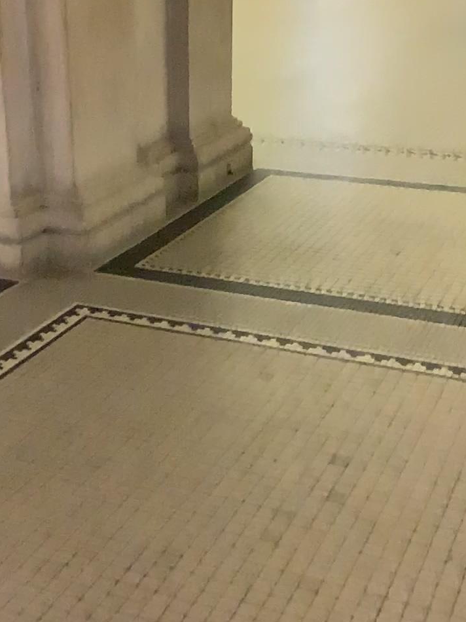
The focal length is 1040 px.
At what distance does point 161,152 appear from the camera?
15.6ft

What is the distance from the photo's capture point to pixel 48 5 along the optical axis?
3772 mm

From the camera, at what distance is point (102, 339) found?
341 centimetres

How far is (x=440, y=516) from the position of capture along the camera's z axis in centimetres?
247

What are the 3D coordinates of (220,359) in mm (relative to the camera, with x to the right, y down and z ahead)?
(-41, 151, 3280)

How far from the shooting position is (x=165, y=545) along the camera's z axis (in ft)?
7.69

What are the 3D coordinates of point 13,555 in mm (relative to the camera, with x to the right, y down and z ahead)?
(-487, 543, 2298)

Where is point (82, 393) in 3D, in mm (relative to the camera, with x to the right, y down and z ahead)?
(-442, 243, 3046)

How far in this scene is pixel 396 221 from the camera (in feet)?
15.1

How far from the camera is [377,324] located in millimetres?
3534

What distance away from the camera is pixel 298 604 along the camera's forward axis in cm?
215

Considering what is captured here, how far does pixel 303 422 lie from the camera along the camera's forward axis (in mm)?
2895
